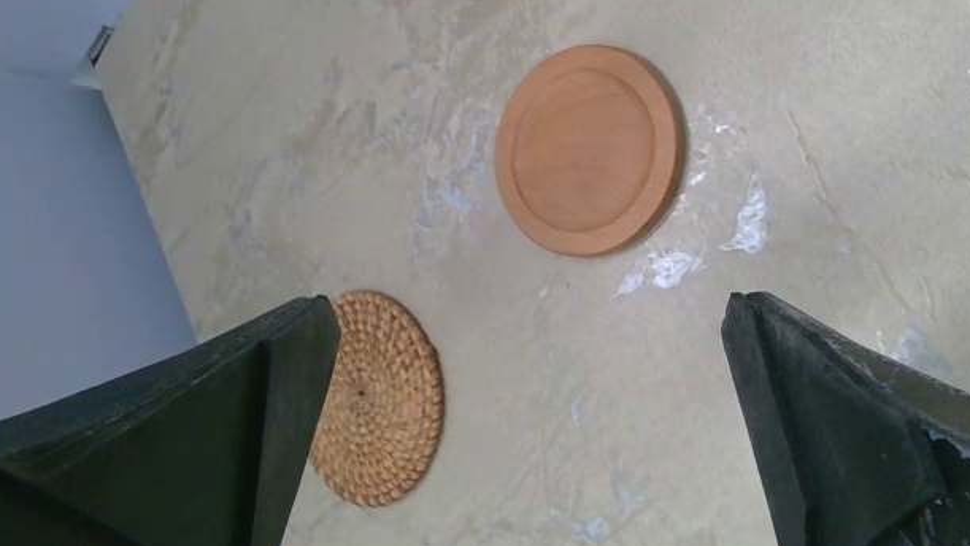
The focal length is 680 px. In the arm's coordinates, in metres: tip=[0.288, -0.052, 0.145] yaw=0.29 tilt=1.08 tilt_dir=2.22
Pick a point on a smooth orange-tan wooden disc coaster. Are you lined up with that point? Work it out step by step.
Smooth orange-tan wooden disc coaster: pixel (589, 154)
Spot straight below the gripper: (737, 302)
Gap right in the picture ≈ -0.058 m
Gap up in the picture ≈ 0.061 m
Picture right, in the arm's axes = (cos(yaw), sin(yaw)) = (cos(0.29), sin(0.29)) = (0.958, 0.286)
Picture up, in the arm's axes = (-sin(yaw), cos(yaw)) = (-0.286, 0.958)
Move = gap right × picture right + gap up × picture up = -0.058 × (0.958, 0.286) + 0.061 × (-0.286, 0.958) = (-0.073, 0.042) m
New position = tip + move = (0.288, -0.052) + (-0.073, 0.042) = (0.215, -0.010) m
Distance to move = √((-0.073)² + 0.042²) = 0.084 m
Lined up (within 0.02 m)? 0.084 ≥ 0.02, so no
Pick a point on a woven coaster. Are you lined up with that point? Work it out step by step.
Woven coaster: pixel (378, 429)
Spot straight below the gripper: (737, 302)
Gap right in the picture ≈ -0.184 m
Gap up in the picture ≈ -0.065 m
Picture right, in the arm's axes = (cos(yaw), sin(yaw)) = (cos(0.29), sin(0.29)) = (0.958, 0.286)
Picture up, in the arm's axes = (-sin(yaw), cos(yaw)) = (-0.286, 0.958)
Move = gap right × picture right + gap up × picture up = -0.184 × (0.958, 0.286) + (-0.065) × (-0.286, 0.958) = (-0.158, -0.115) m
New position = tip + move = (0.288, -0.052) + (-0.158, -0.115) = (0.130, -0.167) m
Distance to move = √((-0.158)² + (-0.115)²) = 0.195 m
Lined up (within 0.02 m)? 0.195 ≥ 0.02, so no
